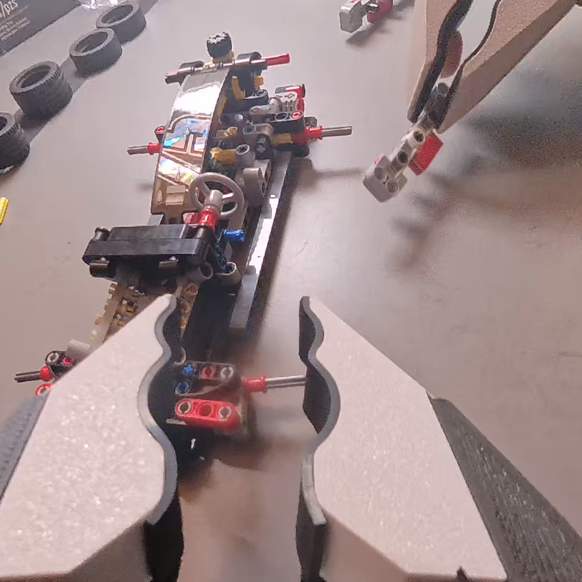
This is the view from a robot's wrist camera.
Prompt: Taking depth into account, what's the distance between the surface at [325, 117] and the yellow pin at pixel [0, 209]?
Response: approx 219 mm

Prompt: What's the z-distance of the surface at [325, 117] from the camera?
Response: 305 mm, roughly.

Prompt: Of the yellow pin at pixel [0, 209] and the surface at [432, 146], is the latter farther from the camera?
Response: no

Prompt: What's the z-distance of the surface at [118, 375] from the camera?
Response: It's about 95 mm away.

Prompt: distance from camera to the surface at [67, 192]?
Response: About 311 mm.

